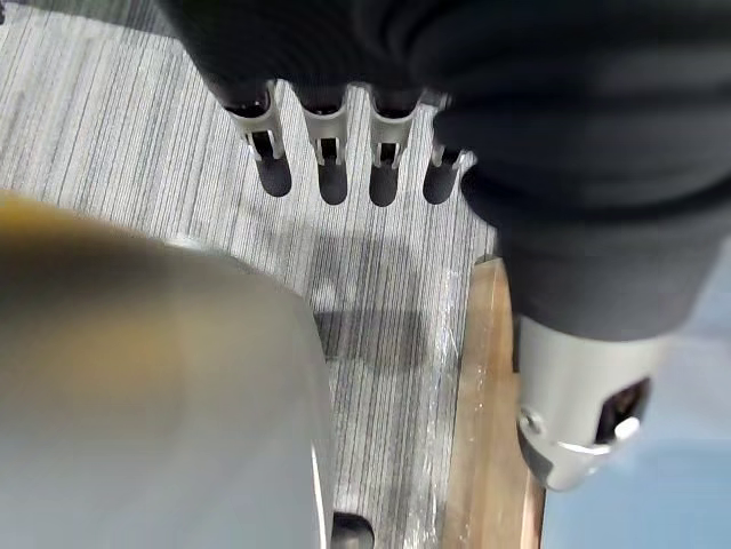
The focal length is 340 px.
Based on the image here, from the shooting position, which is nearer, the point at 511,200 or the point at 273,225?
the point at 511,200

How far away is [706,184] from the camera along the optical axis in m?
0.078

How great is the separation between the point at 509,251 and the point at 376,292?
438 millimetres

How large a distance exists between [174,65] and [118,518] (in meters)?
0.665

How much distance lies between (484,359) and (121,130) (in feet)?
2.160

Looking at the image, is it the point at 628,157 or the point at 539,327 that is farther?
the point at 539,327

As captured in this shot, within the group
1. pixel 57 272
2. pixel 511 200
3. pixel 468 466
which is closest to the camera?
pixel 511 200

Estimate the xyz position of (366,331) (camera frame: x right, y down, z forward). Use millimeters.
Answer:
(-14, 72, 523)

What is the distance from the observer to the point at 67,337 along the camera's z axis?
98 millimetres

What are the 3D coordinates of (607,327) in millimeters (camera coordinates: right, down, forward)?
(83, 16, 123)

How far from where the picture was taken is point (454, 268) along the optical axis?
22.10 inches

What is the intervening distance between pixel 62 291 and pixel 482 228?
1.838 feet

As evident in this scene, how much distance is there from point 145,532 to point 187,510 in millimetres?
12

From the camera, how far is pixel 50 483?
0.080 m

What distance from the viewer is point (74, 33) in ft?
1.745

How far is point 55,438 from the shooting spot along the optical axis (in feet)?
0.275

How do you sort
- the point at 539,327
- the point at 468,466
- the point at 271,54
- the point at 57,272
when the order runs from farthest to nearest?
the point at 468,466 > the point at 539,327 > the point at 57,272 > the point at 271,54

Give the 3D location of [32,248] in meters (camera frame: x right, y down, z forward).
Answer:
(-0.106, -0.011, 0.106)

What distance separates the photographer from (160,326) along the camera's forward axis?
121 mm

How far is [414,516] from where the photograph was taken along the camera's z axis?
19.53 inches

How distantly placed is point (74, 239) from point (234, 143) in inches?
18.99

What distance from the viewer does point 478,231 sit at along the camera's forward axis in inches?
22.77

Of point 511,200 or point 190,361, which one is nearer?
point 511,200
